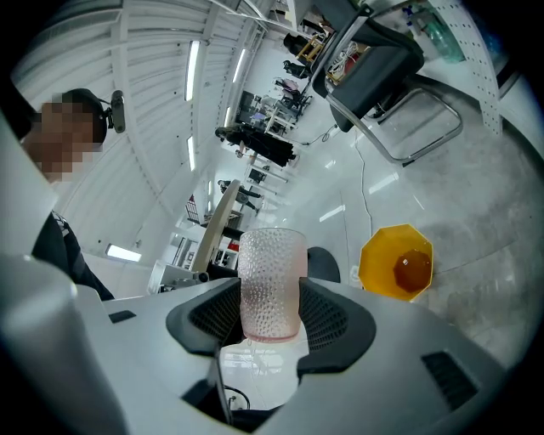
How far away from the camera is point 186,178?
408.4cm

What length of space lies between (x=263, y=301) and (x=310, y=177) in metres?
1.597

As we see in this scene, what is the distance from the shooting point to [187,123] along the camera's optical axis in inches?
109.61

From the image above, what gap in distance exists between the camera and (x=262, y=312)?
92 millimetres

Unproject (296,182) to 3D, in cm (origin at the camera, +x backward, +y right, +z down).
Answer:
(-191.3, 40.8, -46.7)

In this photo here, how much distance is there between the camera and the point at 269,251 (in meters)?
0.099

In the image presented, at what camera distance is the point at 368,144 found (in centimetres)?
75.2

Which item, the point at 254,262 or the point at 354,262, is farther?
the point at 354,262

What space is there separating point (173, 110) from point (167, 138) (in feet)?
2.221

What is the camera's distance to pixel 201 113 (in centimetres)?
311.2

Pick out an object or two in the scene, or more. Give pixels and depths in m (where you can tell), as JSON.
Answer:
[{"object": "yellow bin", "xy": [397, 263]}, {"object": "cup", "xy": [272, 285], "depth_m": 0.095}]

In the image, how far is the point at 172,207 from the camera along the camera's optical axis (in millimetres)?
3715

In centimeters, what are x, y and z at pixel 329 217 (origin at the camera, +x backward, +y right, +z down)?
(-96.8, 47.6, 3.4)

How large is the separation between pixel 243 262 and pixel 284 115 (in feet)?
16.304

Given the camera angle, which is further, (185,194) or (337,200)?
(185,194)

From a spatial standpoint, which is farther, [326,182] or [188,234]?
[188,234]

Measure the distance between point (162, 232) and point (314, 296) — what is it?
16.578 ft

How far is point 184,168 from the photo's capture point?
371.8 centimetres
